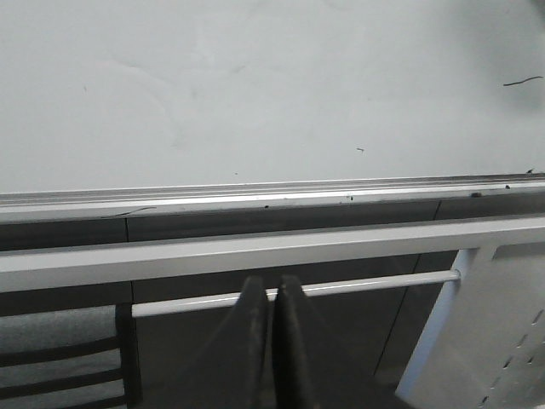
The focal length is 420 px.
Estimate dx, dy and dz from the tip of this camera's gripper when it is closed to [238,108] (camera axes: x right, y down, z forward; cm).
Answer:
(-2.0, -8.0, 13.3)

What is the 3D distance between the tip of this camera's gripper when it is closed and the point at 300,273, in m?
0.234

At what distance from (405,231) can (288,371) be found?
286mm

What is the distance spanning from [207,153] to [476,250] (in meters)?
0.261

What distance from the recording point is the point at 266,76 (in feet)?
0.795

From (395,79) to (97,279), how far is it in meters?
0.237

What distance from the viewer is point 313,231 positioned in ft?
1.075

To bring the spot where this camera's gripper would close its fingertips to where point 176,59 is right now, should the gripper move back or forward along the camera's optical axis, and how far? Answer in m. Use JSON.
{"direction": "forward", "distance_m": 0.109}

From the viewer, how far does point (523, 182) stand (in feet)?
1.121

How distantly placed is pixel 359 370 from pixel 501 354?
55.1cm

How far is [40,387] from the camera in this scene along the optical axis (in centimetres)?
33.4

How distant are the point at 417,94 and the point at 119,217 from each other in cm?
20.8

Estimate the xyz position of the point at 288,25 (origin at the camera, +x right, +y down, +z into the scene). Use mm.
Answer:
(8, -88, 230)

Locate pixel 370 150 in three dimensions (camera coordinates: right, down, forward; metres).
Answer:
(0.067, -0.026, 0.289)

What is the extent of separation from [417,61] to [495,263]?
0.793ft

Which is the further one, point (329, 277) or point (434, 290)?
point (434, 290)

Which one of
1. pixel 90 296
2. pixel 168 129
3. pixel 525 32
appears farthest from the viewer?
pixel 90 296

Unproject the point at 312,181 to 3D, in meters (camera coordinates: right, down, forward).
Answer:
(0.028, -0.005, 0.292)

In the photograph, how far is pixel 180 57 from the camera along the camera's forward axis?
225 millimetres

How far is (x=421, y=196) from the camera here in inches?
12.52

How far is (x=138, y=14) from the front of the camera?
210 mm

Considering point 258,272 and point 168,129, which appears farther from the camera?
point 258,272

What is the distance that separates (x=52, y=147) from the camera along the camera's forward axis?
23.6 centimetres

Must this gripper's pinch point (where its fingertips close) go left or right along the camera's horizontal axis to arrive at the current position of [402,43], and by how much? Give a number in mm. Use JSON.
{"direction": "right", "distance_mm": 77}

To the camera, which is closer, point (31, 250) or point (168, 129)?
point (168, 129)

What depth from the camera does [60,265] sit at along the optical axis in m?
0.274

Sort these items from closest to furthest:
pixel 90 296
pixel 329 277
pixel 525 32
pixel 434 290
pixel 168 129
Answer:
pixel 168 129, pixel 525 32, pixel 90 296, pixel 329 277, pixel 434 290
